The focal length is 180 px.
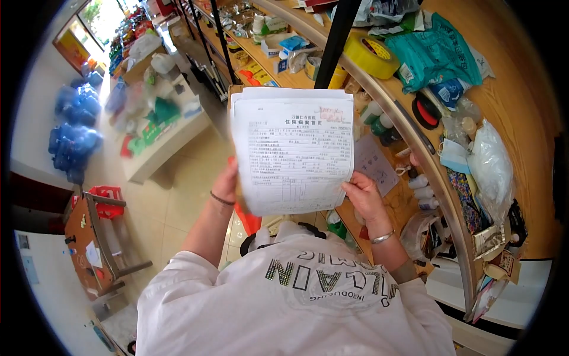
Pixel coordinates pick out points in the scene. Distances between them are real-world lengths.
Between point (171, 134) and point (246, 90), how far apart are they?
108.3 cm

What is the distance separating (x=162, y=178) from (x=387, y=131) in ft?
6.953

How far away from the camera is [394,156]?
73.7 cm

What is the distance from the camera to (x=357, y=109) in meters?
0.750

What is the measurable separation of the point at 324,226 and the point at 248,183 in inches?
53.54

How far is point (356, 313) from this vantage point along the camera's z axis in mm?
171

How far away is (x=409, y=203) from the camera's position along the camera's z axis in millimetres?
715

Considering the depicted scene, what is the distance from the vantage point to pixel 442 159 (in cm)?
28.6

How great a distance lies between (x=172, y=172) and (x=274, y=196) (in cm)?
183.0

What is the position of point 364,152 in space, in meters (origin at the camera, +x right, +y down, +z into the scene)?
(0.320, -0.111, 0.715)

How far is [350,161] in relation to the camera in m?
0.324

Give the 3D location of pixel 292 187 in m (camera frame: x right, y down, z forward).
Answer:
(0.009, 0.017, 0.366)

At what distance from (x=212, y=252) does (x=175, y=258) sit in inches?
3.29

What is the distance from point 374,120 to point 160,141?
4.291ft

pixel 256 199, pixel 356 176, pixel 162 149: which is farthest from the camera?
pixel 162 149

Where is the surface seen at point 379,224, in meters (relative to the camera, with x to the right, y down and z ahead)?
(0.189, 0.094, 0.338)

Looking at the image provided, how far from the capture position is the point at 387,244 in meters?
0.322

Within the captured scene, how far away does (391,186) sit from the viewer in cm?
70.7

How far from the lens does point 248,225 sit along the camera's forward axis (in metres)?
0.644

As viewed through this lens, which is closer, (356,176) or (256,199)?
(356,176)

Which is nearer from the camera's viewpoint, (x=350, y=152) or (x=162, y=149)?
(x=350, y=152)

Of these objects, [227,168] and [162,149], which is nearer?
[227,168]

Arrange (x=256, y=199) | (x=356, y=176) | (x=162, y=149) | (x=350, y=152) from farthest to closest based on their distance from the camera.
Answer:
(x=162, y=149) → (x=256, y=199) → (x=356, y=176) → (x=350, y=152)
